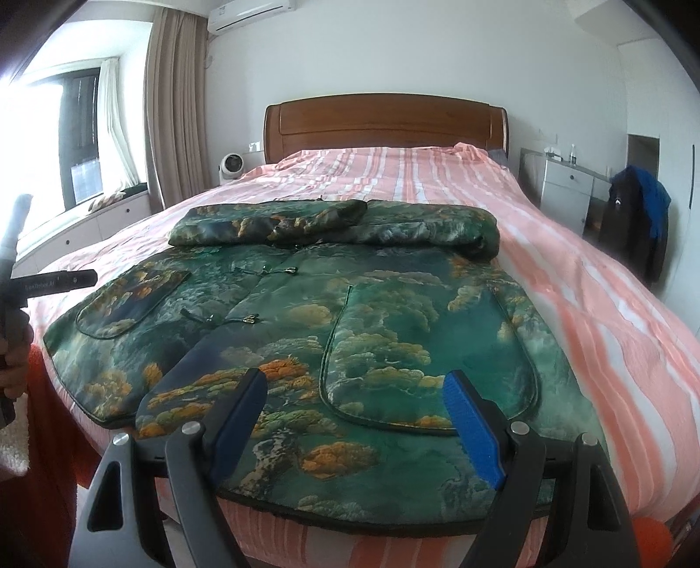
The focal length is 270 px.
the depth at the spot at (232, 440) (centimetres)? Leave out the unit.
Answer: 7.0
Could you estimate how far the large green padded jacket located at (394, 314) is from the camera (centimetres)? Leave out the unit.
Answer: 19.9
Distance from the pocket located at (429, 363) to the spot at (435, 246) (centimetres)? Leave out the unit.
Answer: 19.8
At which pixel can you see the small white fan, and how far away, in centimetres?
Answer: (231, 167), 190.1 cm
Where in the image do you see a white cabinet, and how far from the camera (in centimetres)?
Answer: (565, 192), 122.4 cm
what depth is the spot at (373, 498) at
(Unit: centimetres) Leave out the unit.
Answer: 9.1
